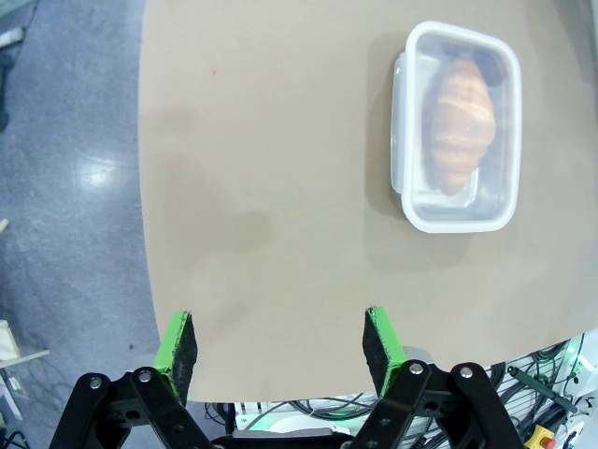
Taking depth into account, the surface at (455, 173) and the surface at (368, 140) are 4.2 inches apart.
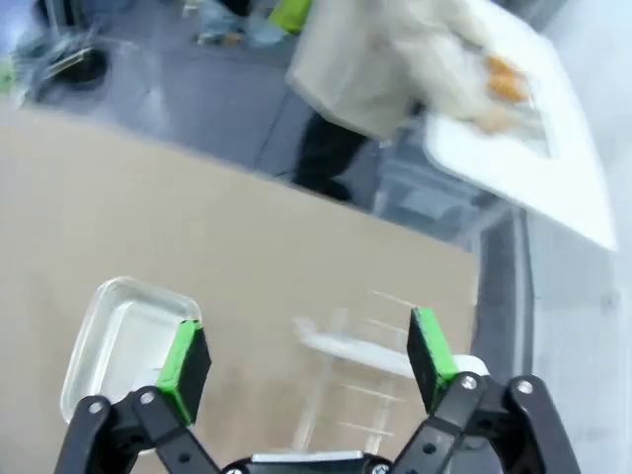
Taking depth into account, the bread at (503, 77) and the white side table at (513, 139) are 9.5 inches apart.
